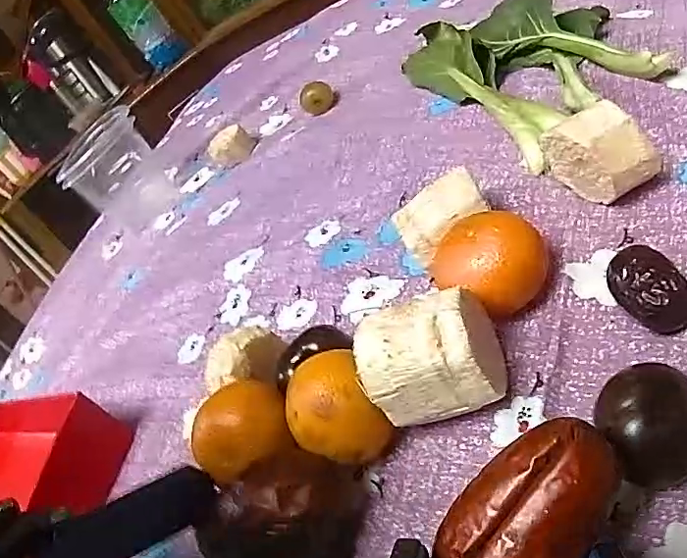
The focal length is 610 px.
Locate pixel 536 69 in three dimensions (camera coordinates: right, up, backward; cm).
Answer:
(9.2, 11.2, -28.8)

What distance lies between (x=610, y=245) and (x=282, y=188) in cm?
21.6

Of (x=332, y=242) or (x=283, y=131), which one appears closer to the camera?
(x=332, y=242)

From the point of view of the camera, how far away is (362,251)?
248 millimetres

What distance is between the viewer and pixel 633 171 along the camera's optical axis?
0.571 ft

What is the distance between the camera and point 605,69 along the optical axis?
0.253 m

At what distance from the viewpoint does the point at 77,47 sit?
5.572ft

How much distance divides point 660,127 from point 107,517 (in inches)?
8.98

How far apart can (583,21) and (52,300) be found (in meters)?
0.458

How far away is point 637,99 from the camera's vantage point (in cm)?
21.9

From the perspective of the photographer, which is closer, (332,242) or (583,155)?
(583,155)

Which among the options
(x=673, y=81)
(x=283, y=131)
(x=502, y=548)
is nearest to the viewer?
(x=502, y=548)

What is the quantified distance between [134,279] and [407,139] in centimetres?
20.9

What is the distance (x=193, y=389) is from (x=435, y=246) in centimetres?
12.6

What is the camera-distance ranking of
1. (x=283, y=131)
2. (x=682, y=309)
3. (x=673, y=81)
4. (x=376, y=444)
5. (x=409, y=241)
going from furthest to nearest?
(x=283, y=131) → (x=673, y=81) → (x=409, y=241) → (x=376, y=444) → (x=682, y=309)

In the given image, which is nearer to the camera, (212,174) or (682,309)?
(682,309)

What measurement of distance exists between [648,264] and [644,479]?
0.060m

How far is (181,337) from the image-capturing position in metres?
0.298

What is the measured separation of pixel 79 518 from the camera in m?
0.149

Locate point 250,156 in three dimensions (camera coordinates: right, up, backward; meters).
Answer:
(-0.070, 0.089, -0.430)

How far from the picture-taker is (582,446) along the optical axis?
4.09 inches

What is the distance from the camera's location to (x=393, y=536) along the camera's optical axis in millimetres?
148

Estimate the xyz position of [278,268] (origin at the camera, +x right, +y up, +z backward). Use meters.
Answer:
(-0.031, 0.006, -0.281)
